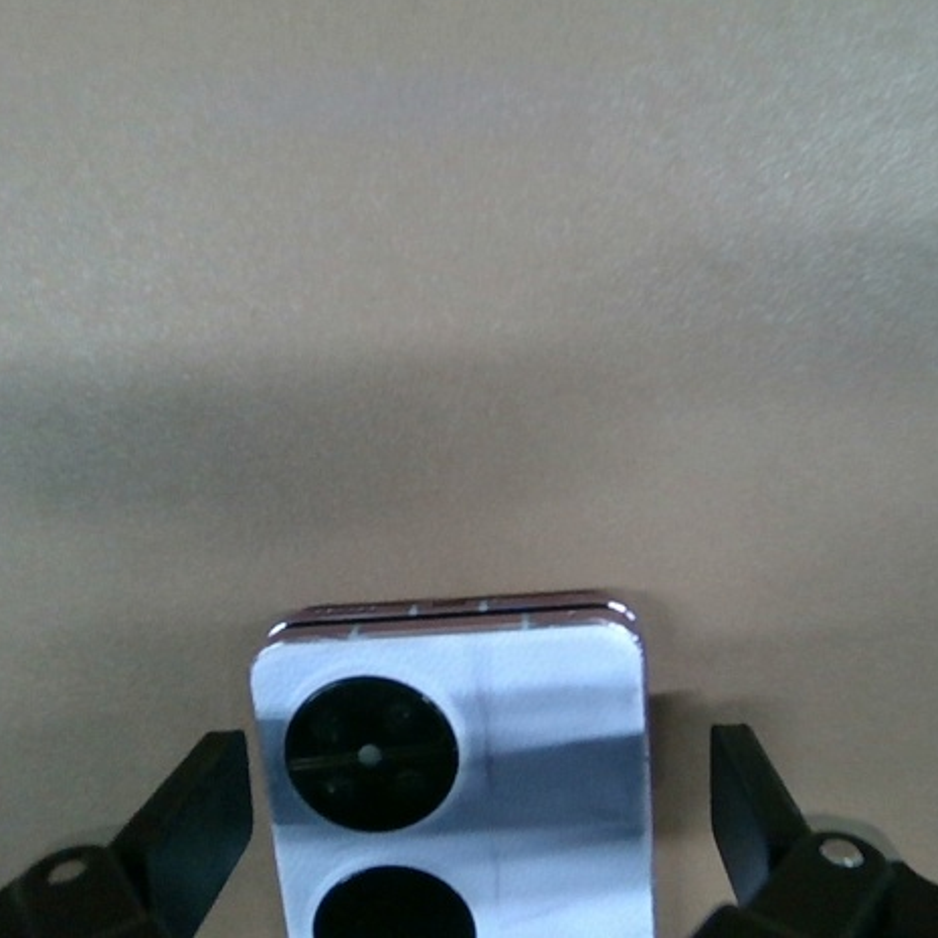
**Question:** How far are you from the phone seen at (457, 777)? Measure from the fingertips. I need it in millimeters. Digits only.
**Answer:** 21

